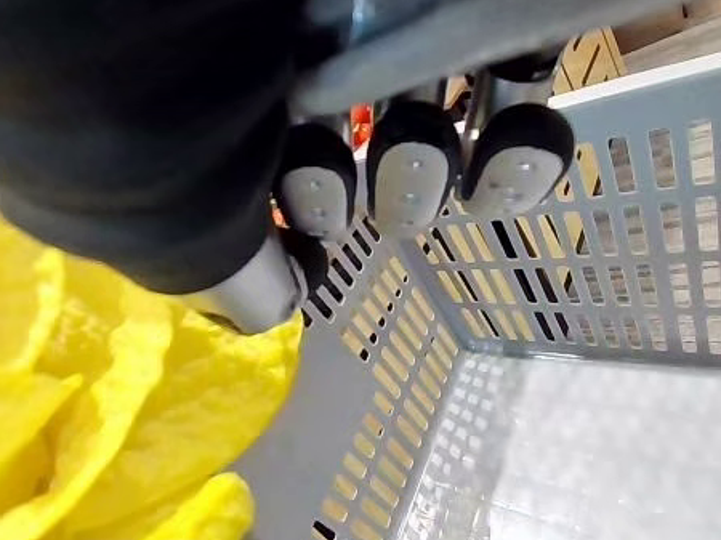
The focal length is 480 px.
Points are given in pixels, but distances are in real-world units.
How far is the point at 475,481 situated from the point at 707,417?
5.33 inches

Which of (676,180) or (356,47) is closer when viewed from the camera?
(356,47)

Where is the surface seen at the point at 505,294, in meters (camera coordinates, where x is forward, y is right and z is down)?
(0.337, 0.098, 0.016)

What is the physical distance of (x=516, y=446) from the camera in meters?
0.321

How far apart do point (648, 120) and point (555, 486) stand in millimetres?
209

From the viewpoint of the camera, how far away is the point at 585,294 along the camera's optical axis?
29.9 centimetres

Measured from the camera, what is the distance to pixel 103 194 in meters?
0.057

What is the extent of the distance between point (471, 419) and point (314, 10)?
12.81 inches

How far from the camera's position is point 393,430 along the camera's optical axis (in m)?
0.321

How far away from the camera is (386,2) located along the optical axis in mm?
59

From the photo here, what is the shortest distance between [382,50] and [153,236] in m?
0.040

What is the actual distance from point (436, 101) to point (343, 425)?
224 millimetres

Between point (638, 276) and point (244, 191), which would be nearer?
point (244, 191)

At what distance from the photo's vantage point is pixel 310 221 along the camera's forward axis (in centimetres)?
10.2

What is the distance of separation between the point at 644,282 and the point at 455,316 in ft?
0.408

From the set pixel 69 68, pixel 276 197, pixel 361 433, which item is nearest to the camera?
pixel 69 68

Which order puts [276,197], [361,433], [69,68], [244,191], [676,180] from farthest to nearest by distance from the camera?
[361,433]
[676,180]
[276,197]
[244,191]
[69,68]

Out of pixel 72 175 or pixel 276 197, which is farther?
pixel 276 197

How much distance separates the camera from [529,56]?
99mm

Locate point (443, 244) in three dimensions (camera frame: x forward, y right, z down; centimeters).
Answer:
(35.0, 5.9, -1.9)

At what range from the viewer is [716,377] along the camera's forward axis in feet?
0.971

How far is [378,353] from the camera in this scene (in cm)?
31.4

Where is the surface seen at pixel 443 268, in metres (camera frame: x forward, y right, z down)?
(0.348, 0.058, -0.002)
